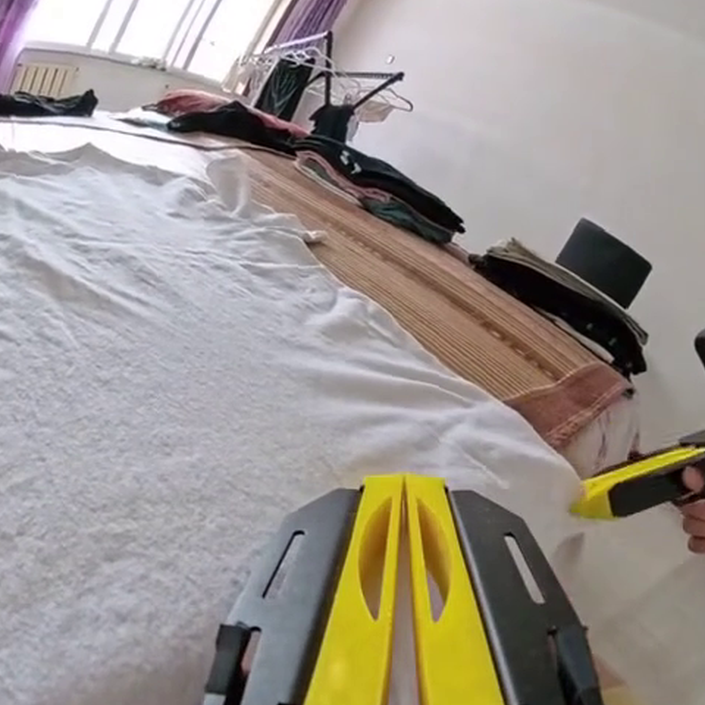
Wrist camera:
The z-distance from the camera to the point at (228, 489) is 0.20 m.
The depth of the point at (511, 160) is 3.09 m.
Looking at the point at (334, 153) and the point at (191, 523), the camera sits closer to the point at (191, 523).
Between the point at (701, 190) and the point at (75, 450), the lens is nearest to the point at (75, 450).
